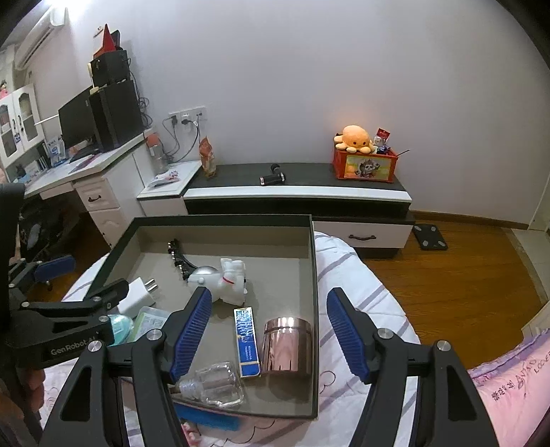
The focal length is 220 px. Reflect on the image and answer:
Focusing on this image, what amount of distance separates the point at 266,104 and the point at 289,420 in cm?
125.5

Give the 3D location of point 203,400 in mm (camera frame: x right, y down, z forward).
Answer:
(-64, 160, 144)

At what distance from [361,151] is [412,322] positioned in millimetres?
881

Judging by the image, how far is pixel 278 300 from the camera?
246 mm

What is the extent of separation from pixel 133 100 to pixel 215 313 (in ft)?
4.321

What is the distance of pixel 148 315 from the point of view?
195 millimetres

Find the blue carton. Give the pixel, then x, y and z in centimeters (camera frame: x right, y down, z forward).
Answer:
[246,342], at (-2.7, 11.7, 19.1)

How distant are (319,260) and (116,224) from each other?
1.162 m

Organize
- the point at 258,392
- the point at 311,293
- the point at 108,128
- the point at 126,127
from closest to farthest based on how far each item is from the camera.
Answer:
the point at 258,392
the point at 311,293
the point at 108,128
the point at 126,127

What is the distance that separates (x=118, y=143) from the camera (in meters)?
0.901

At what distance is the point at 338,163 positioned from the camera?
3.523 ft

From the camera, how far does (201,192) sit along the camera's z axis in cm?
105.9

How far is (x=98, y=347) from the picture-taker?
0.174 ft

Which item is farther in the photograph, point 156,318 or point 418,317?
point 418,317

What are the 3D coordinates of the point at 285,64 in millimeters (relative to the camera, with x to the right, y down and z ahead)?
(63, -833, 923)

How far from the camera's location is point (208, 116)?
1.123 m

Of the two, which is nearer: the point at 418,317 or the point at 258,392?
the point at 258,392

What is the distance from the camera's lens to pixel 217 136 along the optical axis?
3.944ft

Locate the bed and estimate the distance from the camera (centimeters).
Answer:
(360,294), 24.3 centimeters
